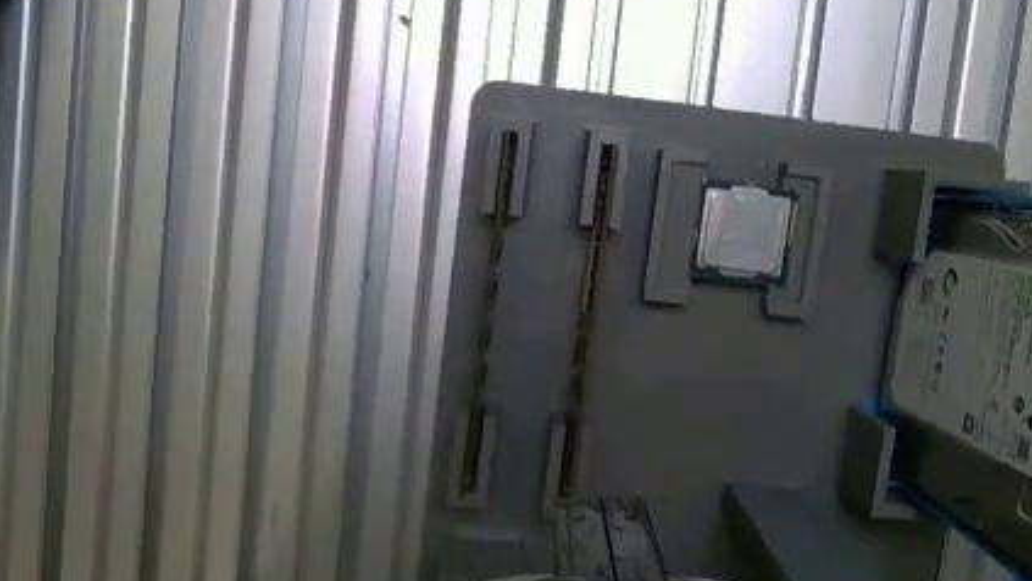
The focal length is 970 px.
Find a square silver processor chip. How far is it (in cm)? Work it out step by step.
Pixel: (747, 220)
Edge pixels: (739, 278), (752, 186)
Size in pixels = sqrt((752 - 739)^2 + (278 - 186)^2) = 93 px
True size: about 3.4 cm
Distance = focal length * true size / size in pixels = 970 * 3.4 / 93 = 35.5 cm
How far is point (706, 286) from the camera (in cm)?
37.1
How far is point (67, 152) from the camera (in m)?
0.372
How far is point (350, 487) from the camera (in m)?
0.387
